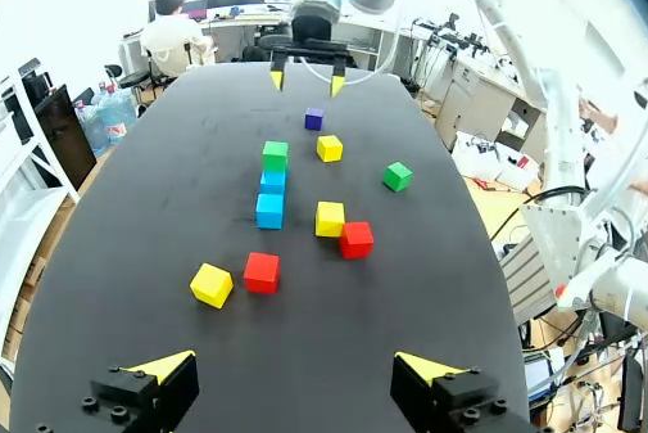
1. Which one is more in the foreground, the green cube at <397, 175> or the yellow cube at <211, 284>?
the yellow cube
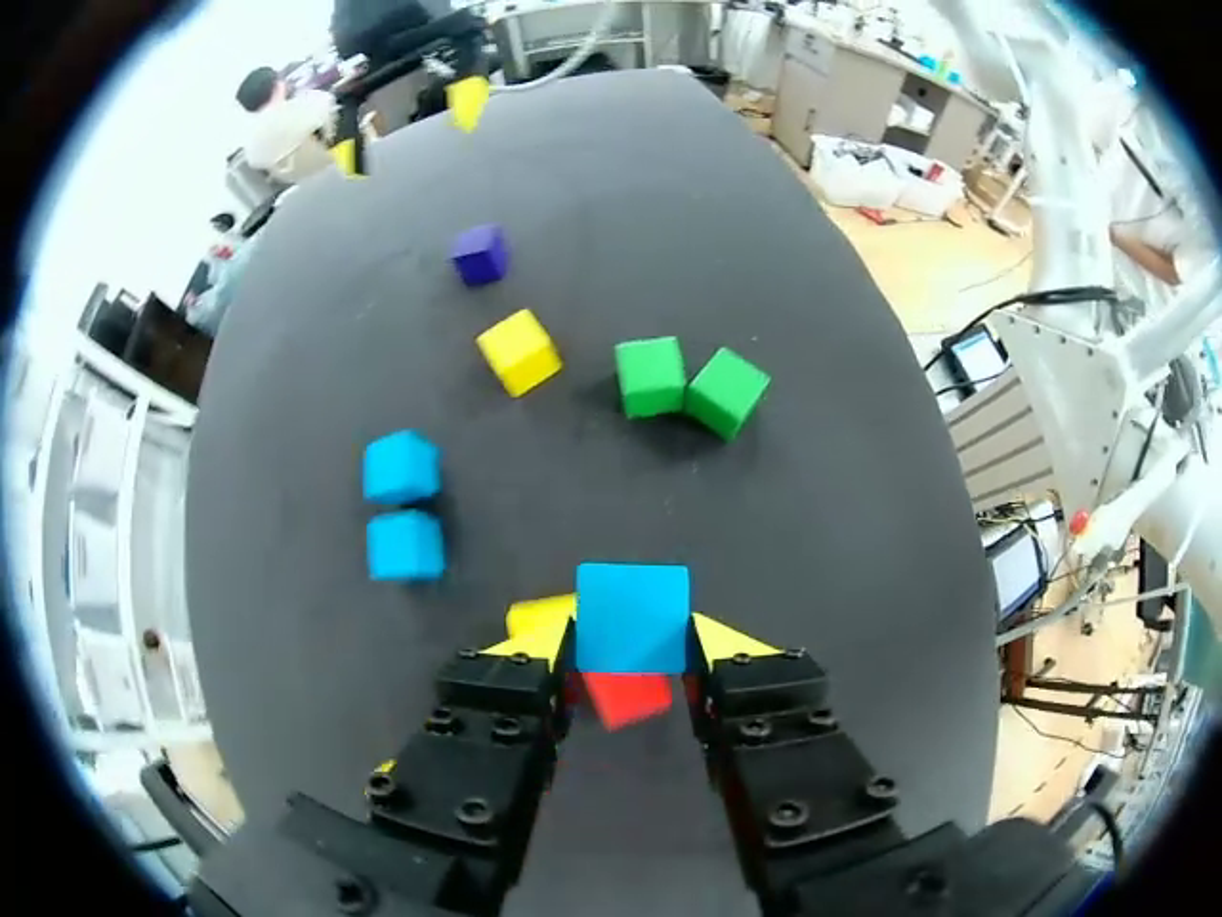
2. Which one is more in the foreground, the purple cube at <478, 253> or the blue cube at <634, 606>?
the blue cube
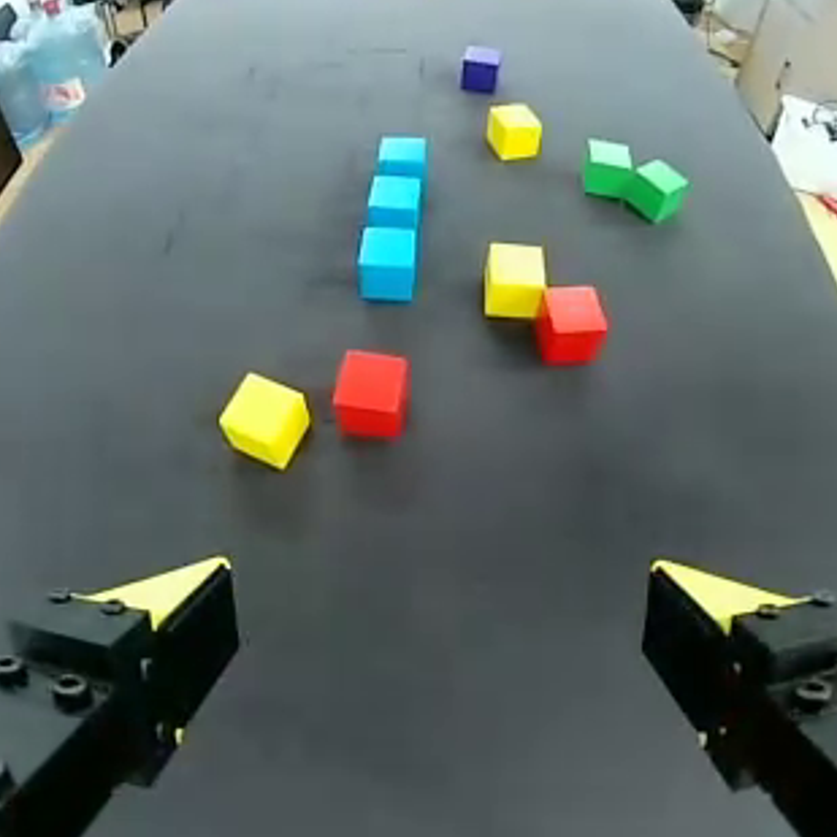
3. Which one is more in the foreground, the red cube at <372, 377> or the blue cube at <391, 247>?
the red cube
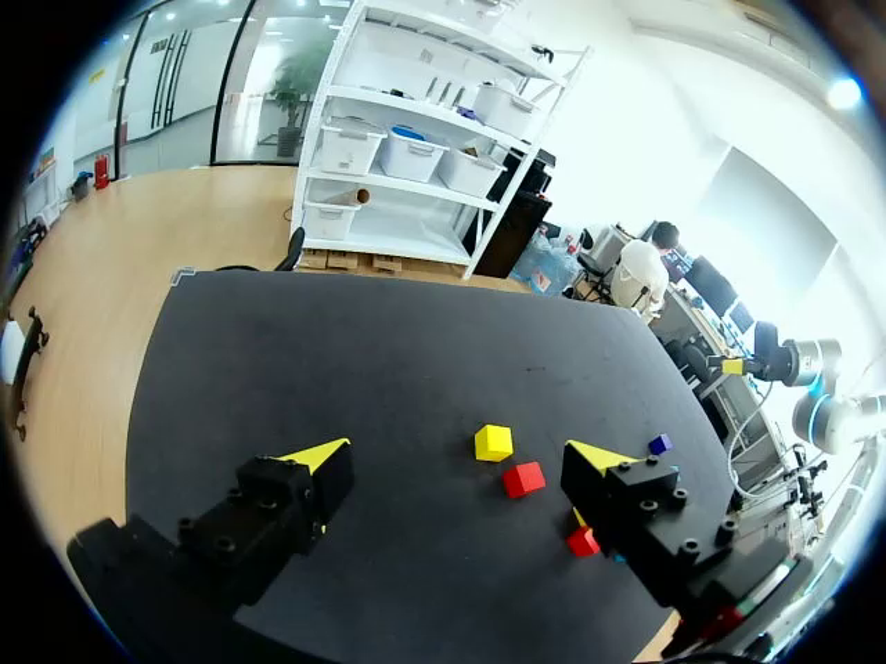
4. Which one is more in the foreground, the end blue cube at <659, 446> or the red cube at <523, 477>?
the red cube
